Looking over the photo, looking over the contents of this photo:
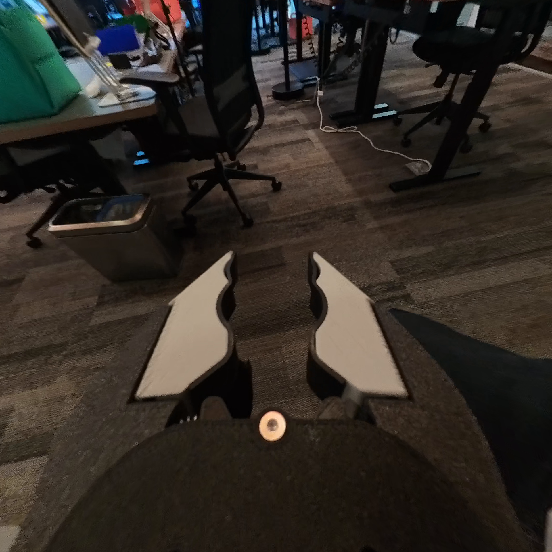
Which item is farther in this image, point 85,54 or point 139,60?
point 139,60

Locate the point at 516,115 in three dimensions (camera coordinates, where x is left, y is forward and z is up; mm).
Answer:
(-1955, 1880, 1304)

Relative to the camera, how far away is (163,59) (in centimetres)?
132.6

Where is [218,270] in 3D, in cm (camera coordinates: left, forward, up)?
(2.8, 11.2, 0.3)

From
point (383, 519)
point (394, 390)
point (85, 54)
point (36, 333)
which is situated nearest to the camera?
point (383, 519)

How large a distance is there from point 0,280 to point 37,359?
738mm

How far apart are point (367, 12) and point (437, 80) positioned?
2.205 ft

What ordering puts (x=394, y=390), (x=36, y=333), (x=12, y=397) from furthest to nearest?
(x=36, y=333) > (x=12, y=397) > (x=394, y=390)

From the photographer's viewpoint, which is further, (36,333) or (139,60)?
(139,60)

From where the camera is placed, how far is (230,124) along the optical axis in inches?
42.56

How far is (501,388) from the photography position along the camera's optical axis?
1.012 ft

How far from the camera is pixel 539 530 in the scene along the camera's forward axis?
0.215 meters

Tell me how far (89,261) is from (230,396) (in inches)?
37.34

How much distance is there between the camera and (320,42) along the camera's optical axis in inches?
101.46

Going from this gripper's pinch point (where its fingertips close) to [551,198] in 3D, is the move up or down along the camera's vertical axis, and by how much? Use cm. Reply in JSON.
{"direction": "up", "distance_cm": 41.9}

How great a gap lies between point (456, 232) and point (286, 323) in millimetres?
1033

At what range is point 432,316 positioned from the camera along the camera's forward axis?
972 millimetres

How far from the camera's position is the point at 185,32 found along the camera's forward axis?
2739mm

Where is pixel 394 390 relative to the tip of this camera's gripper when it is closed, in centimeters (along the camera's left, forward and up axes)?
(-3.2, -9.0, -4.5)

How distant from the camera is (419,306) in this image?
100.3 centimetres

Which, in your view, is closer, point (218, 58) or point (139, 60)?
point (218, 58)

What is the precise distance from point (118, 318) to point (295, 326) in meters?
0.859

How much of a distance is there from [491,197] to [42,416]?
242.7 centimetres

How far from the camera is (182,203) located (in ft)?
5.385

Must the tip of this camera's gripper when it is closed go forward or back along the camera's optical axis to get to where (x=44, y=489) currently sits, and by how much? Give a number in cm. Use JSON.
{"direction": "back", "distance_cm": 10.7}

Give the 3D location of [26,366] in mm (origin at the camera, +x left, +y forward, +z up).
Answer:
(1104, 1026, -399)

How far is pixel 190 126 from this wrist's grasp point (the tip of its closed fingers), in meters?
1.267
